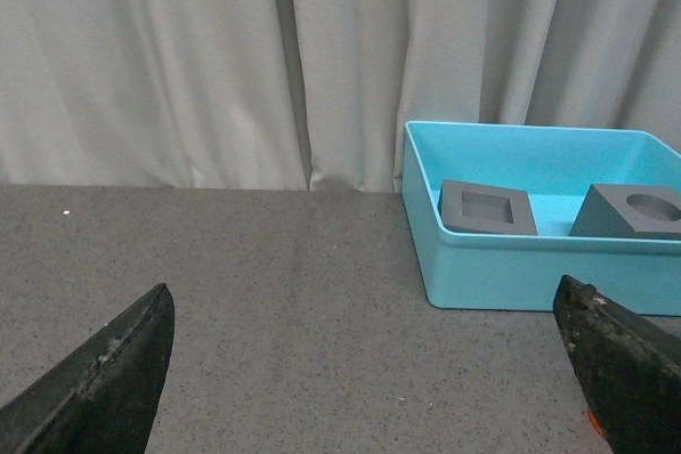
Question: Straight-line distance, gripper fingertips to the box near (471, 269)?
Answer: about 34.8 centimetres

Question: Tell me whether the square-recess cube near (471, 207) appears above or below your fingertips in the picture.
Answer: above

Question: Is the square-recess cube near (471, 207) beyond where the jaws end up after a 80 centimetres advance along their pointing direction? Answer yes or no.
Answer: no

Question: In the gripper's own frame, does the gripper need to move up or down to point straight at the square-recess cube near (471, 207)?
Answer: down

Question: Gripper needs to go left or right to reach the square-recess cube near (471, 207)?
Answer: right

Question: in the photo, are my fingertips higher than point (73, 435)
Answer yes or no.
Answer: yes

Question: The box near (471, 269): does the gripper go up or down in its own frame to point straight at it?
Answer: down

